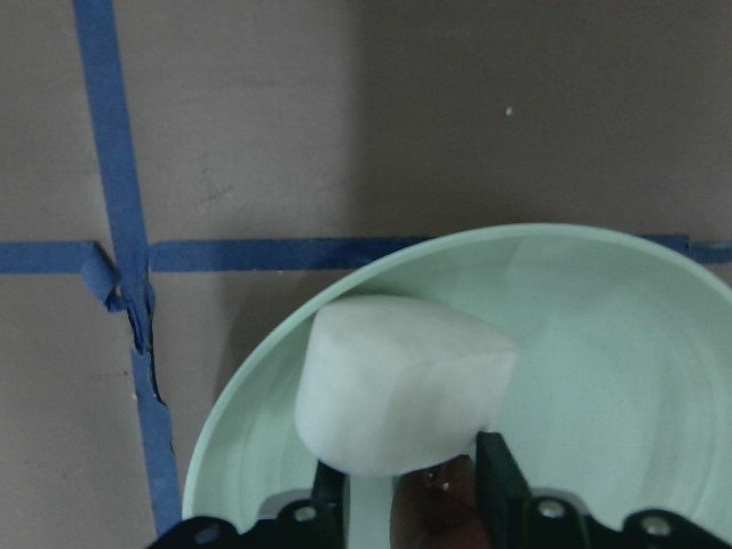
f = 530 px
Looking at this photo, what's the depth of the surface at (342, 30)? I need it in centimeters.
Roughly 14.4 cm.
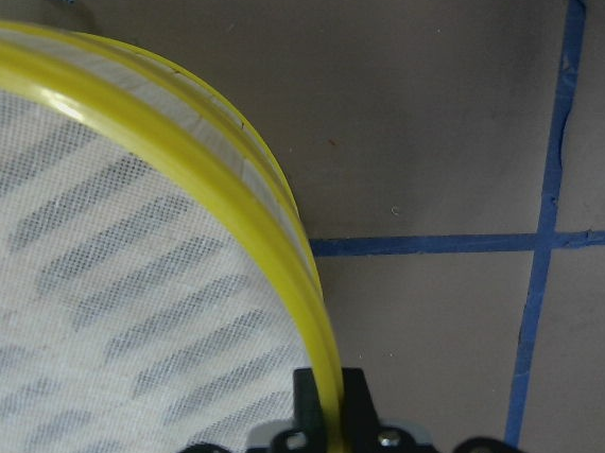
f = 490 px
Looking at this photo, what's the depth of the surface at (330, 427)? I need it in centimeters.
Roughly 13.5 cm.
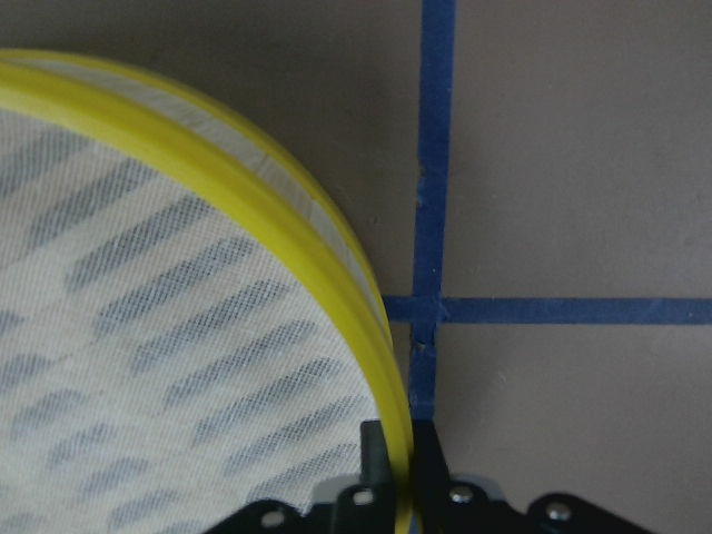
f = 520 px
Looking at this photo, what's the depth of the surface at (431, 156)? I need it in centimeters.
Roughly 16.4 cm.
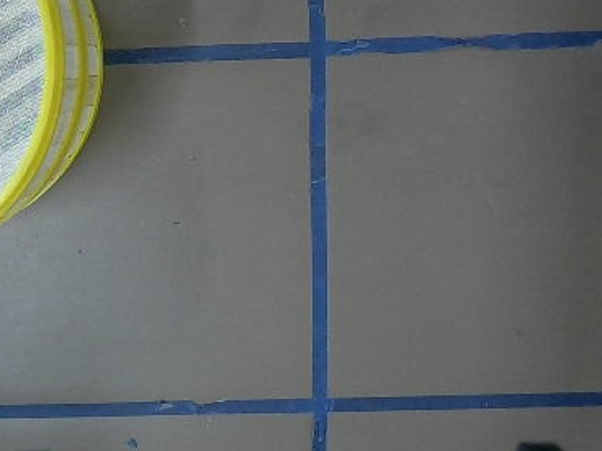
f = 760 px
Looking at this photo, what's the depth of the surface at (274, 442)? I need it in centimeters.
Roughly 52.5 cm.
